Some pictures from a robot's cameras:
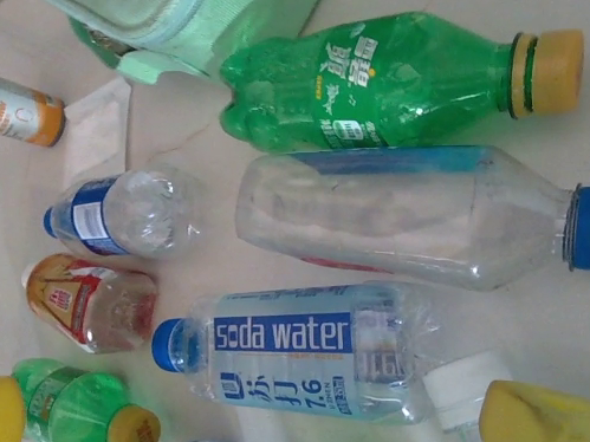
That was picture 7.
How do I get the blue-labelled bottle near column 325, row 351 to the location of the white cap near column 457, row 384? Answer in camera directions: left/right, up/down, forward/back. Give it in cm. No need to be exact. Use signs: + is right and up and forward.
4, -1, -2
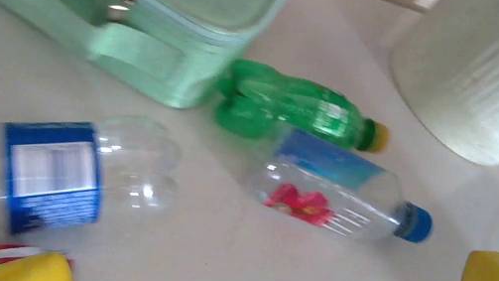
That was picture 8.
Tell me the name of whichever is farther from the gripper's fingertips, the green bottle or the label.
green bottle
